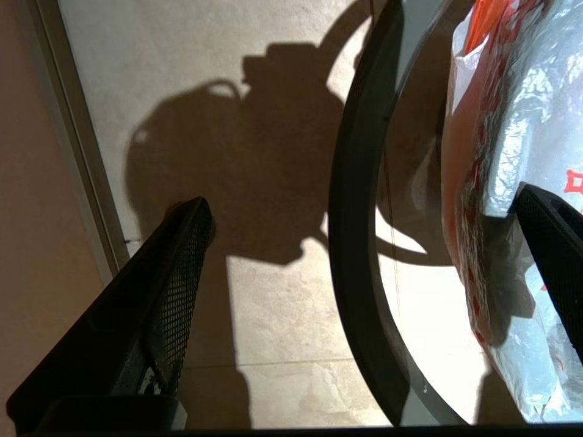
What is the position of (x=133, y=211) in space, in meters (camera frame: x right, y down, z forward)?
(-0.180, -0.008, 0.473)

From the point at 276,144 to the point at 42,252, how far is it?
25.9cm

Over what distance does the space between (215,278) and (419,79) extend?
313 millimetres

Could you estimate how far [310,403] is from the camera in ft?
1.598

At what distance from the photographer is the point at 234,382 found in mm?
498

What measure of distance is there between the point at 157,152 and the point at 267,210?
0.451 ft

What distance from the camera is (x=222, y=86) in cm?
42.6

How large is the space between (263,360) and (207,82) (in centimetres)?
32.4

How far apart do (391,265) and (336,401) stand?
0.187m

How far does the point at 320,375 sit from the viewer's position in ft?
1.551

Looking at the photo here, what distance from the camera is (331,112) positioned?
0.409 metres

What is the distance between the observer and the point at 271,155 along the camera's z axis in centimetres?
43.0

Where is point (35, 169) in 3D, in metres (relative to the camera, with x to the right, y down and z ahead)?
(-0.255, -0.048, 0.419)

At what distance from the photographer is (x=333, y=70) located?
1.317 ft

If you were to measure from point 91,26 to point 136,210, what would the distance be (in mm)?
204

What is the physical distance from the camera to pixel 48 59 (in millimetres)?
438

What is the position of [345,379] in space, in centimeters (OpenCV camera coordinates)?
(6.5, 19.3, 46.8)

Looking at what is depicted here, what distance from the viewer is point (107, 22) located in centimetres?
44.5
